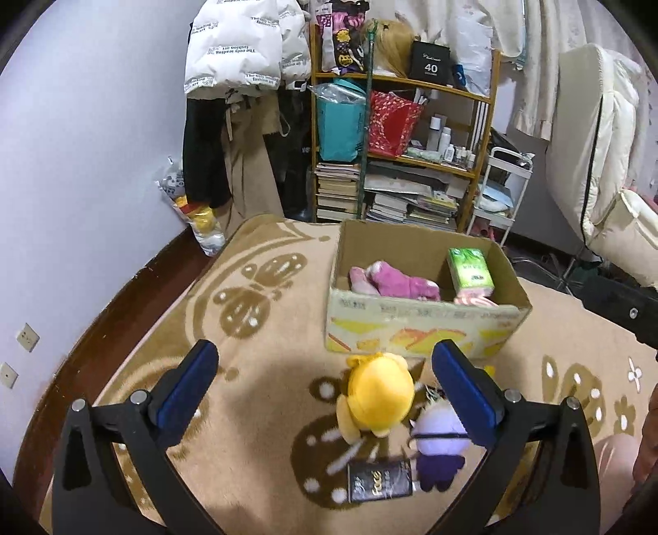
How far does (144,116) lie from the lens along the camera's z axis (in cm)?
69.7

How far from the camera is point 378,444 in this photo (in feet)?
0.752

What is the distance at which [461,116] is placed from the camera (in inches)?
35.28

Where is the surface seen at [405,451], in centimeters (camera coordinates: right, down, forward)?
(9.0, 20.5, 22.1)

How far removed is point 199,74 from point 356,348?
2.476 feet

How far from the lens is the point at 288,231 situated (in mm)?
540

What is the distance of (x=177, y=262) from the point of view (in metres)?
1.126

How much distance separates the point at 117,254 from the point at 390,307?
109.5cm

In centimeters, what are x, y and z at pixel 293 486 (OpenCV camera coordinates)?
(-3.3, 22.8, 19.1)

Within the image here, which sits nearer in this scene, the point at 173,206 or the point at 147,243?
the point at 147,243

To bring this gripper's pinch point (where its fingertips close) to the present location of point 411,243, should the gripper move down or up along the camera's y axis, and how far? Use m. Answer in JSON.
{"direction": "up", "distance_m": 0.072}

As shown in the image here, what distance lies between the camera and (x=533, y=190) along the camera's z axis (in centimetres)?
96.9

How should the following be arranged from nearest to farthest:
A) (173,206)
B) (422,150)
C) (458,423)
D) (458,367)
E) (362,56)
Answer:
1. (458,367)
2. (458,423)
3. (362,56)
4. (422,150)
5. (173,206)

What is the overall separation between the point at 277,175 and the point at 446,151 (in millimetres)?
764

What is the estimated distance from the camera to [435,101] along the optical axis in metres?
0.910

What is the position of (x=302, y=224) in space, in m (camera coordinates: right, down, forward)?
(-0.050, -0.100, 0.568)

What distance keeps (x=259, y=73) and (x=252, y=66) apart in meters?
0.036

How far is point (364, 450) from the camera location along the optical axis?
22.4cm

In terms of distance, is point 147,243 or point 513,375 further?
point 147,243

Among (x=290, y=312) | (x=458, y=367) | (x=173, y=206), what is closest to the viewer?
(x=458, y=367)

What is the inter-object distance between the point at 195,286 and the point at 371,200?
885 mm

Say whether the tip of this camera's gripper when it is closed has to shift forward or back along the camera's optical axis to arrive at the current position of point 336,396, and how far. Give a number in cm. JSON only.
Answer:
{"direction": "forward", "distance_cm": 13.9}

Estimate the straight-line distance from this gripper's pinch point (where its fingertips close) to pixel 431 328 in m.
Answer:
0.173

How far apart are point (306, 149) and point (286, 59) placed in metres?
0.447

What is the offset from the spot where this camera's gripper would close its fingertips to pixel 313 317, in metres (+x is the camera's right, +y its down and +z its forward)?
(-0.017, 0.034, 0.222)

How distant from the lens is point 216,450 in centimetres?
21.2
